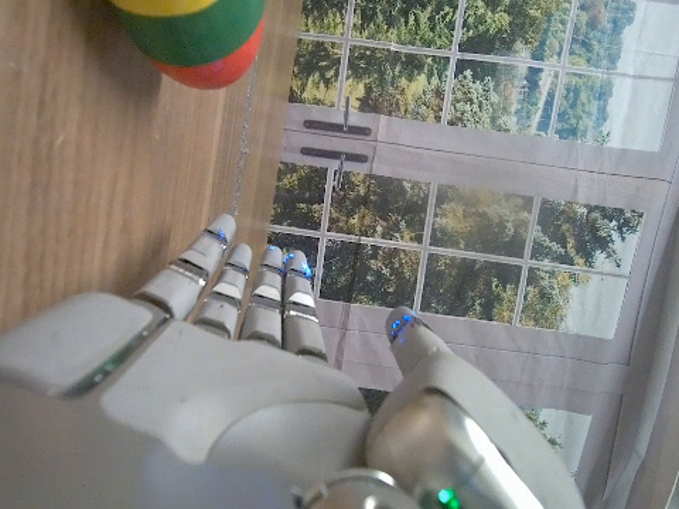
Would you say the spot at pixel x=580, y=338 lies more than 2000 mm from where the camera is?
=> no
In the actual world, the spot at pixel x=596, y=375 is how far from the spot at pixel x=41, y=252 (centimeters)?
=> roughly 84.7 cm
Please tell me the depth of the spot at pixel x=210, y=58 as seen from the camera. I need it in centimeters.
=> roughly 11.6 cm
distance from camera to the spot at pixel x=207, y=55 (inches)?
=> roughly 4.5 in
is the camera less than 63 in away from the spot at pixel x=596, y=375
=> yes
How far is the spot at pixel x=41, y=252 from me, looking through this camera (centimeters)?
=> roughly 10.1 cm
